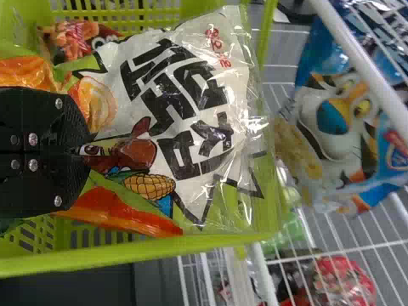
the spot at pixel (x=315, y=56) z-depth: 46.0 centimeters
the spot at pixel (x=346, y=115) z-depth: 41.2 centimeters
the spot at pixel (x=345, y=141) z-depth: 41.3 centimeters
the spot at pixel (x=289, y=121) z-depth: 49.1 centimeters
the spot at pixel (x=316, y=172) z-depth: 45.3 centimeters
